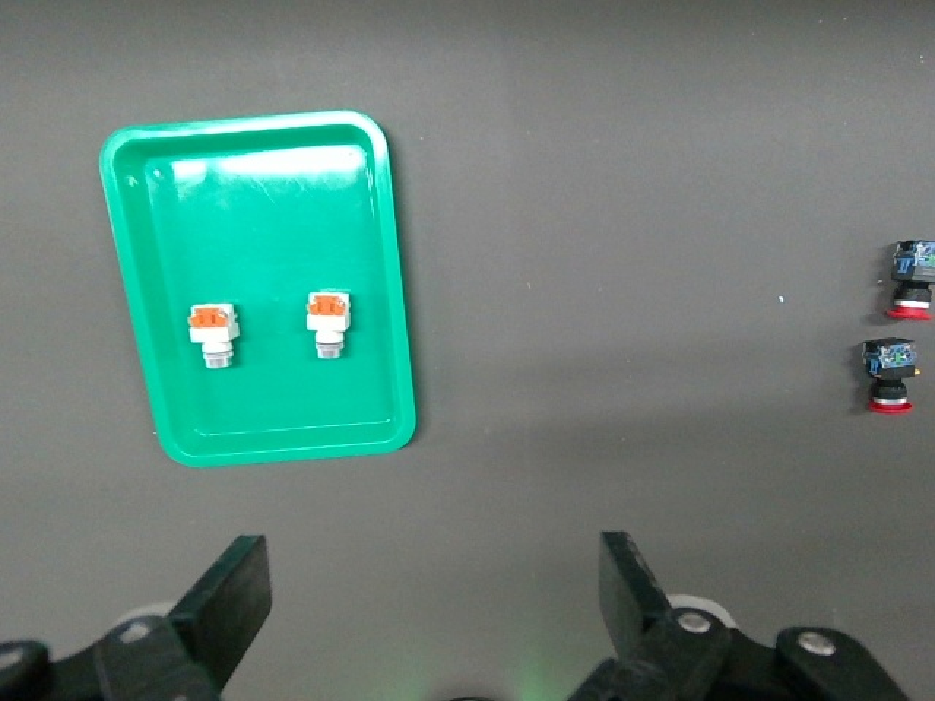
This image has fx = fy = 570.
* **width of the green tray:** 0.263 m.
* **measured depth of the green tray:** 0.552 m.
